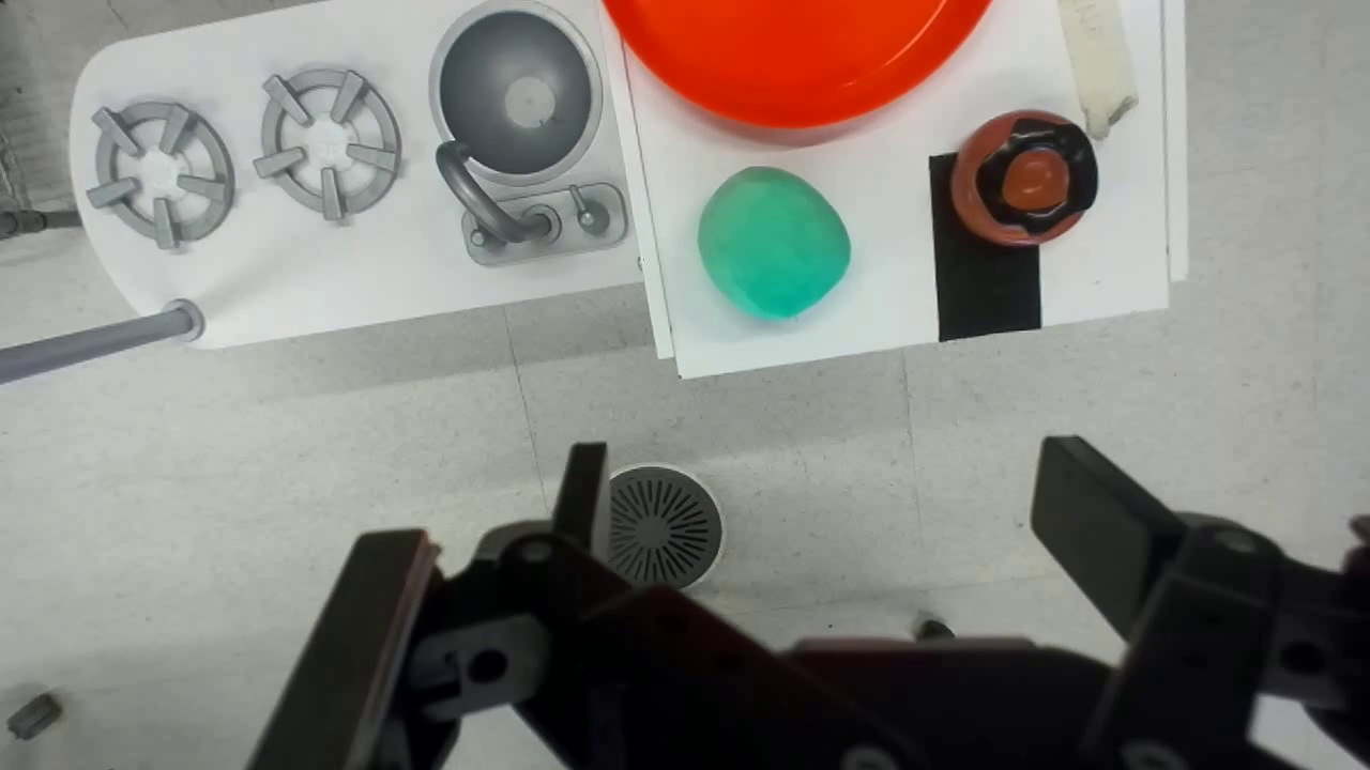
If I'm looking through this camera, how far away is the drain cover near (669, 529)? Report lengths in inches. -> 49.8 inches
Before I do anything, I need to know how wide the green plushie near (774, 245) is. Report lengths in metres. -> 0.065 metres
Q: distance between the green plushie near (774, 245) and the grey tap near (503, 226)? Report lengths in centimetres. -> 34.2 centimetres
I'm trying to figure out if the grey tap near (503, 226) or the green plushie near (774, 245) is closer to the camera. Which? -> the green plushie
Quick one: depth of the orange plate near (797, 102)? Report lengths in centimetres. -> 35.4 centimetres
